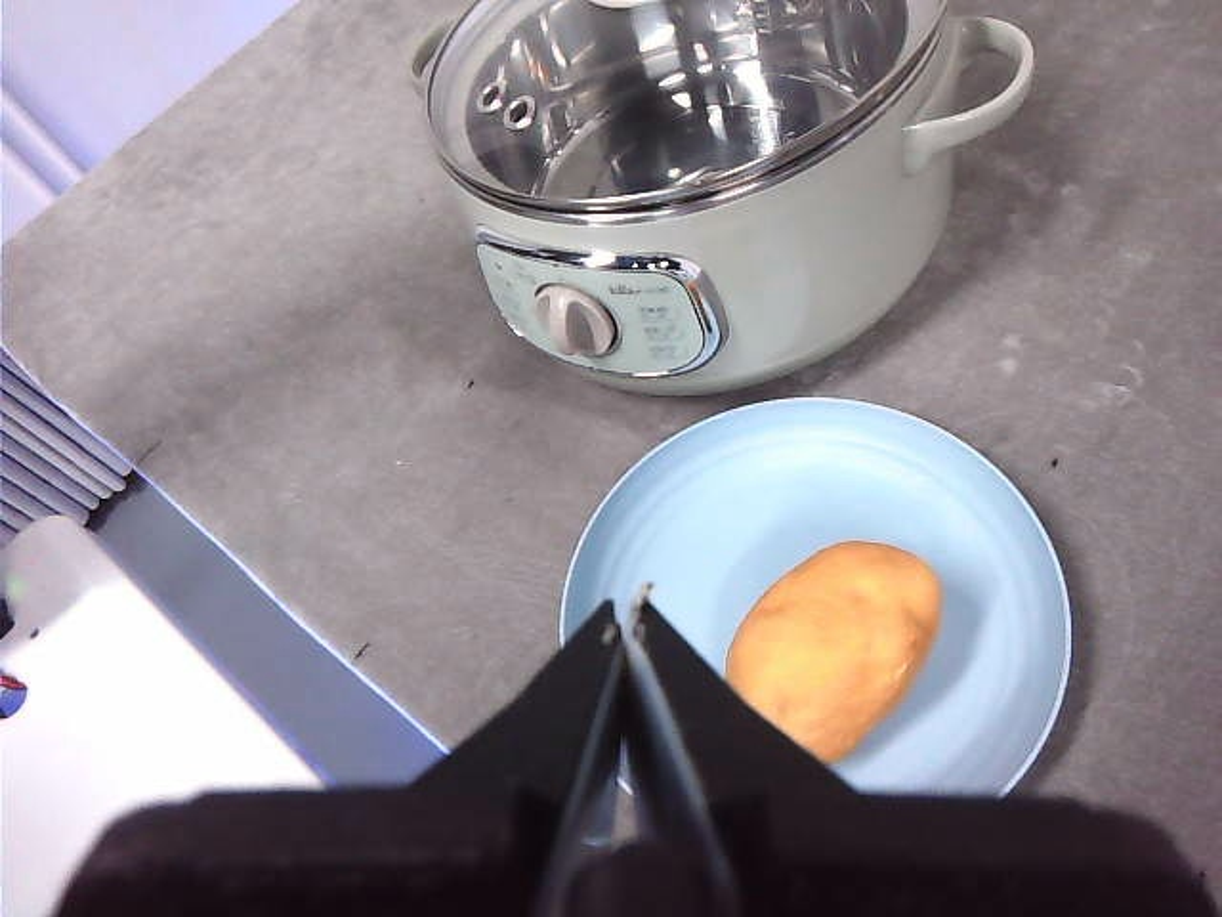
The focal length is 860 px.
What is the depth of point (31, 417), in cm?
134.3
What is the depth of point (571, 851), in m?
0.082
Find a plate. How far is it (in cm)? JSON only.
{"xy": [762, 497], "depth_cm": 39.8}
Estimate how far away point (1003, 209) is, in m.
0.458
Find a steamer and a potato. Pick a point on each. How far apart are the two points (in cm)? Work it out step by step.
Steamer: at (762, 247), depth ~ 34.5 cm
Potato: at (837, 646), depth ~ 29.7 cm
Gap across the image ~ 15.1 cm
Depth gap = 34.5 - 29.7 = 4.8 cm
Straight-line distance = sqrt(gap across the image**2 + depth gap**2) = sqrt(15.1**2 + 4.8**2) = 15.8 cm
